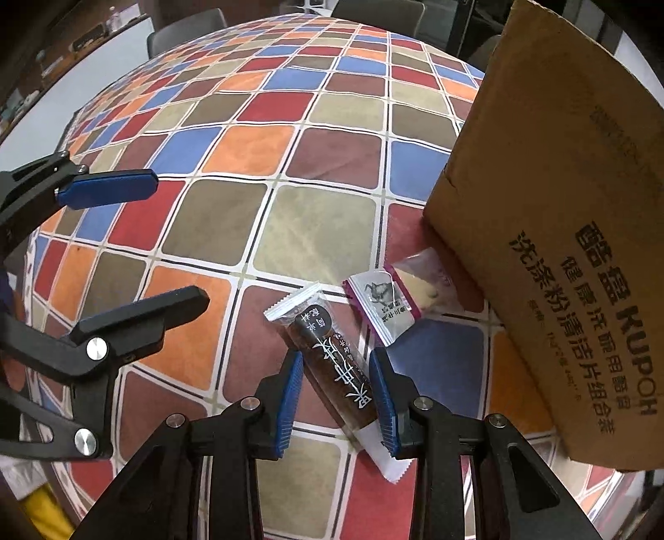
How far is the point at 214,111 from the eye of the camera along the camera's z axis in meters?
0.21

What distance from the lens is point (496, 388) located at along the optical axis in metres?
0.12

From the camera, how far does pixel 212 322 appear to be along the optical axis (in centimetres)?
13.4

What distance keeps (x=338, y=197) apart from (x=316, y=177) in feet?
0.08

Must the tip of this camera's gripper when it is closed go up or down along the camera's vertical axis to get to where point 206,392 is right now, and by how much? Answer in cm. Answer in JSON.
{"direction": "down", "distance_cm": 2.2}

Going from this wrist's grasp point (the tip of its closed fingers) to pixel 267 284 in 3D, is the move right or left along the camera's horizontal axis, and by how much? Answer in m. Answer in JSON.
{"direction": "left", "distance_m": 0.040}

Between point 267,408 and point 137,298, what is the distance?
0.429 ft

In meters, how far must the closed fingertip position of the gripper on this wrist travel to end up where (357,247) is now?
0.07

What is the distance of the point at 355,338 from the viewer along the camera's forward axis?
0.439 ft

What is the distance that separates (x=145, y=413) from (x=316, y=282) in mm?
139

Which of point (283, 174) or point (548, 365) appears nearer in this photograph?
point (548, 365)

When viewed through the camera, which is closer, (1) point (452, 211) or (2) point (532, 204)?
(2) point (532, 204)

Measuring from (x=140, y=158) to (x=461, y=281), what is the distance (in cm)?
32.4

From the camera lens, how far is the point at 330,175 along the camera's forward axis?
0.17m

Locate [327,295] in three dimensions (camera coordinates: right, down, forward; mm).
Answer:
(-5, 5, 142)

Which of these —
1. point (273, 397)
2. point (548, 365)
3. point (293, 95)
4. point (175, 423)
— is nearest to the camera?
point (175, 423)

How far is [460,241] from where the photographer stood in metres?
0.14

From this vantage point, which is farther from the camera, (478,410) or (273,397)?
(478,410)

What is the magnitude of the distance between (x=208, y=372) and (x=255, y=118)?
0.23m

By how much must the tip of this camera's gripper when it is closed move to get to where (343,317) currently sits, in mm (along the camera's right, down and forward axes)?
(3, -20, 8)

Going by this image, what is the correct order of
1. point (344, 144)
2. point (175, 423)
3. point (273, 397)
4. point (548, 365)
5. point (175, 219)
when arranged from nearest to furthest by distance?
point (175, 423)
point (273, 397)
point (548, 365)
point (175, 219)
point (344, 144)

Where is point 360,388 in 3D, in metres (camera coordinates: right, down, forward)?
(0.011, 0.048, 0.113)

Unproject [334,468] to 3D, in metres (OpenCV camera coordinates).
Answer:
(-0.001, 0.095, 0.108)

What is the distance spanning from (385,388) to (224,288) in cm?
10.6

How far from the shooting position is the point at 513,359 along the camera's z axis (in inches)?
5.09

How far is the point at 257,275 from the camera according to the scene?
0.475ft

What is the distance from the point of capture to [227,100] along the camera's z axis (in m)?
0.22
